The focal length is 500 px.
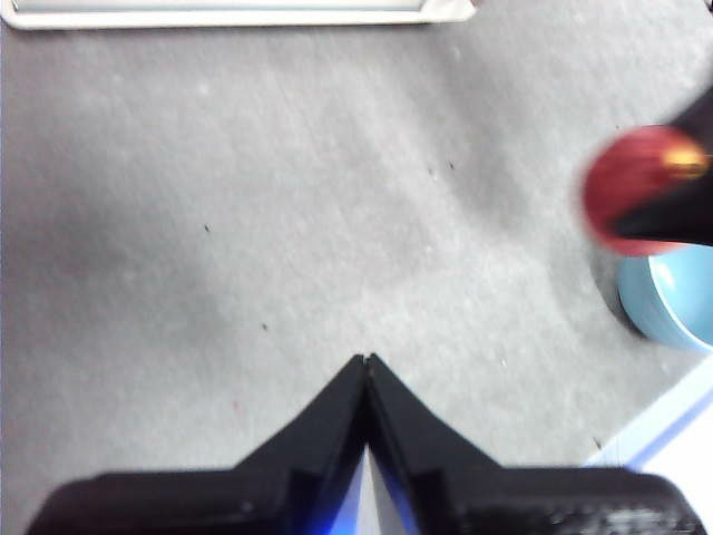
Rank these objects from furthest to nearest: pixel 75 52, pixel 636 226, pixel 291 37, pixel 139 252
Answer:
pixel 291 37, pixel 75 52, pixel 139 252, pixel 636 226

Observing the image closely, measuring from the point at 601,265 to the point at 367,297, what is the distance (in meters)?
0.247

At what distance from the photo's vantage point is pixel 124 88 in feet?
1.087

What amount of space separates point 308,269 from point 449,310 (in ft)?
0.373

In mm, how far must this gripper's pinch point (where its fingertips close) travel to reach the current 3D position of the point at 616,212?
186

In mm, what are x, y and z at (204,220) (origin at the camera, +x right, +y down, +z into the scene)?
(-103, -31, 324)

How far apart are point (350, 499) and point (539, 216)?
40.2cm

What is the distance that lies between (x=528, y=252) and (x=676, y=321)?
0.125 meters

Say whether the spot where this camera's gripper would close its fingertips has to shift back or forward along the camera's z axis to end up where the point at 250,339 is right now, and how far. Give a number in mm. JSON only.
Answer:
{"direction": "forward", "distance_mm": 187}

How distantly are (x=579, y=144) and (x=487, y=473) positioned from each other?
1.729 feet

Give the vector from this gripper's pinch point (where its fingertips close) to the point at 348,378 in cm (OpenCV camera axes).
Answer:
(-0.5, -0.5, -1.0)

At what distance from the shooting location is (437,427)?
0.299 feet

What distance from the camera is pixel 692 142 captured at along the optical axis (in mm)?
244

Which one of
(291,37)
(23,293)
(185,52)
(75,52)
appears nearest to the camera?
(23,293)

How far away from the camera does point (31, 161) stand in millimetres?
293

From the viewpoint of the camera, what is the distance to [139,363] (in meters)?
0.281

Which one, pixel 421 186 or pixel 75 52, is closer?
pixel 75 52

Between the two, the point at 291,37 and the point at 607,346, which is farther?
the point at 607,346

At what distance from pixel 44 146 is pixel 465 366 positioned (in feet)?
1.006

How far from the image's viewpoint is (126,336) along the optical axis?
28.3 centimetres

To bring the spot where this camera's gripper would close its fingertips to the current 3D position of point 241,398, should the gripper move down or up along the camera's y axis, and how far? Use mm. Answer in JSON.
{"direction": "down", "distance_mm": 47}

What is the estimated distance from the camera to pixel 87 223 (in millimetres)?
294

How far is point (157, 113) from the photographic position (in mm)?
336

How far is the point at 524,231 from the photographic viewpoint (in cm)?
44.3

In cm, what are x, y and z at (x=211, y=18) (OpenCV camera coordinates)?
(-10.3, -16.8, 34.2)

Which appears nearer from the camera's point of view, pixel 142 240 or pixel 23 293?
pixel 23 293

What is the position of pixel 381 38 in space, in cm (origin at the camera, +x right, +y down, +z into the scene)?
(1.5, -20.2, 44.7)
